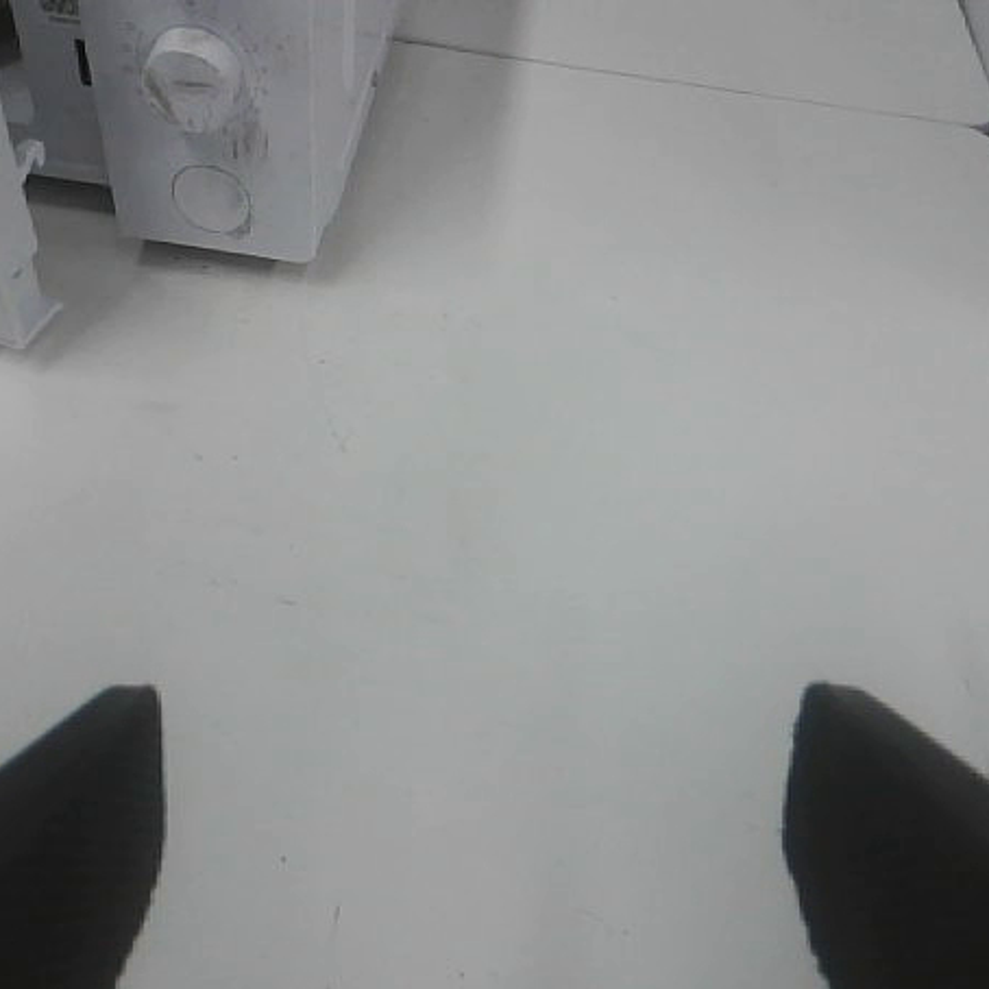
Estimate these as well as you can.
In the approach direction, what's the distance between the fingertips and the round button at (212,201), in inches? The round button at (212,201) is 16.1 in ahead.
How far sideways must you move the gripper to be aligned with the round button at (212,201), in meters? Best guess: 0.113 m to the left.
